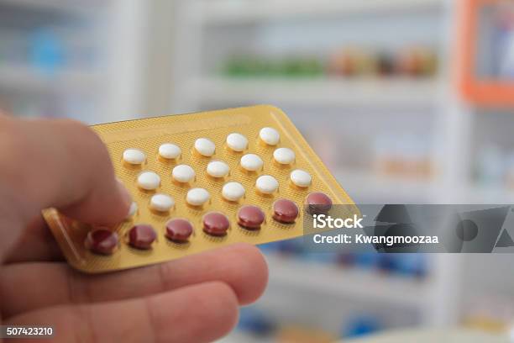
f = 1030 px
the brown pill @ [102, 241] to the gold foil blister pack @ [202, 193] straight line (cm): 3.6
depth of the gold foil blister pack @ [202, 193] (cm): 31.1
